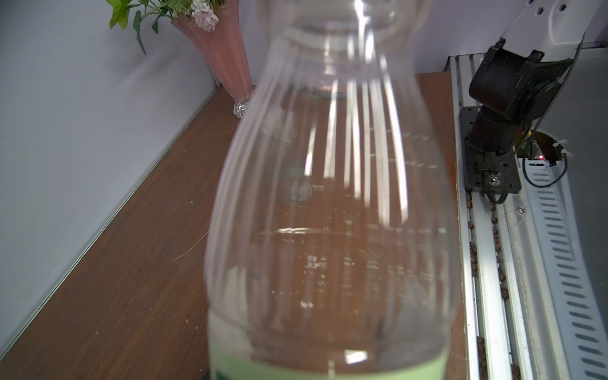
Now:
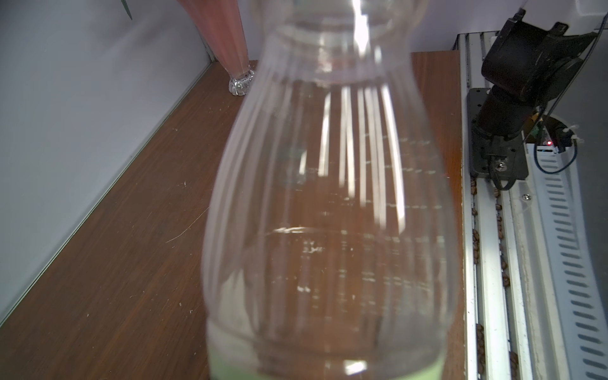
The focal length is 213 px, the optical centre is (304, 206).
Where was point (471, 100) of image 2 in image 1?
[464, 118]
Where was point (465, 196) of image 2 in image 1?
[461, 210]
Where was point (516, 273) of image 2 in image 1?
[514, 284]
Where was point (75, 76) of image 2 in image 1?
[93, 106]
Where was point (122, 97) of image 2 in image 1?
[134, 122]
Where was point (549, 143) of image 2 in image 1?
[540, 157]
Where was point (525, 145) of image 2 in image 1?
[517, 160]
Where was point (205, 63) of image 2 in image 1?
[211, 88]
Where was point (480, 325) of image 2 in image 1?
[481, 338]
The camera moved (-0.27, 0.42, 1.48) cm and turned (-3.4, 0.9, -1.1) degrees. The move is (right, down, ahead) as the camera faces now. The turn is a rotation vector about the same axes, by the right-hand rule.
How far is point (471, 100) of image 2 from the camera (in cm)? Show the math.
Match in image 1: (464, 118)
Lens distortion: small, but non-square pixels can throw off triangulation
Depth by eye: about 39.2 cm
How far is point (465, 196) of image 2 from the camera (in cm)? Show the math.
Match in image 1: (461, 210)
Lens distortion: small
Corrected for the turn = (461, 210) rotated by (3.4, -0.9, 1.1) degrees = (456, 200)
Shift in x = 456 - 465 = -9 px, too small to triangulate
Depth by eye: about 32.5 cm
